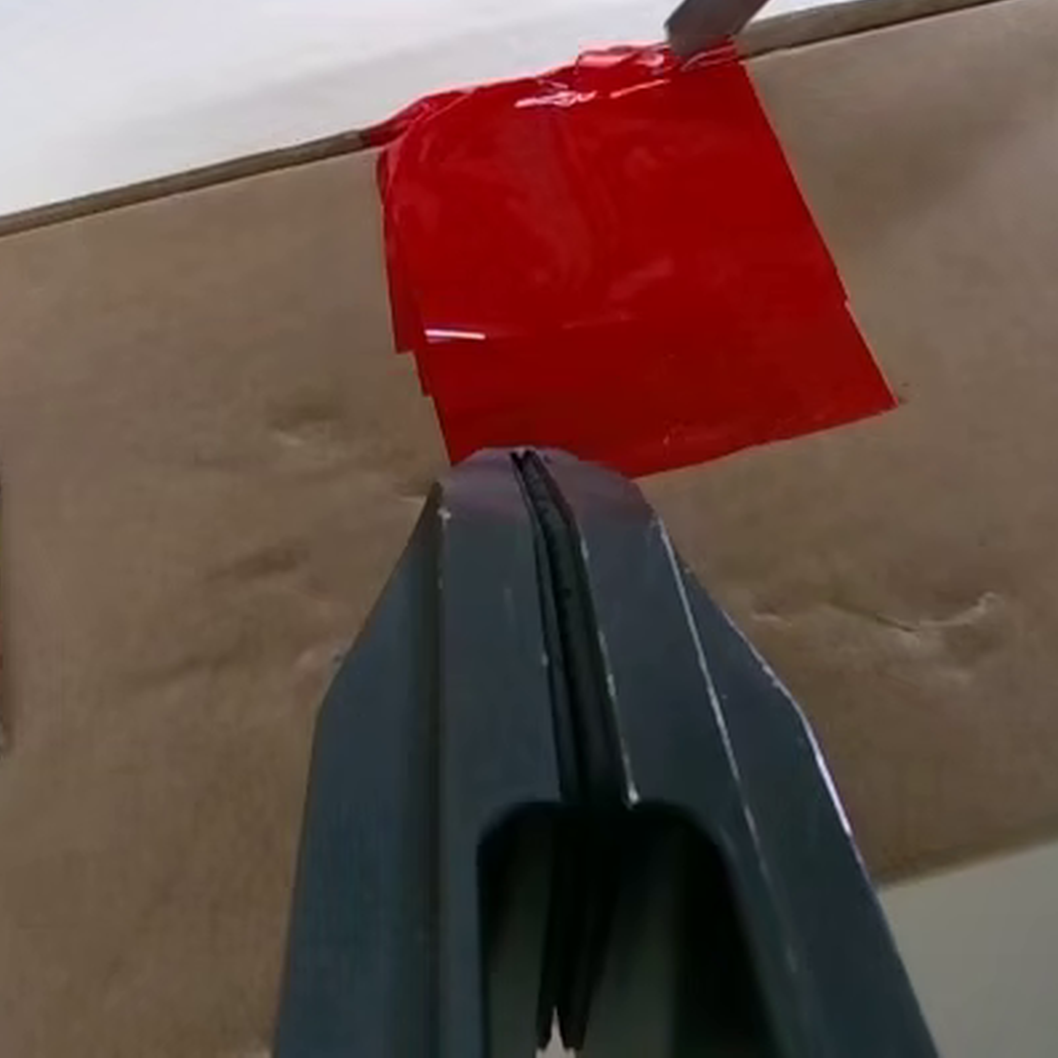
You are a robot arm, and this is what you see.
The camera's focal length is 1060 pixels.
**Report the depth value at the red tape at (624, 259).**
I'd say 5.0 inches.

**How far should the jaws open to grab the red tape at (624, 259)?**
Looks like 2.1 inches.

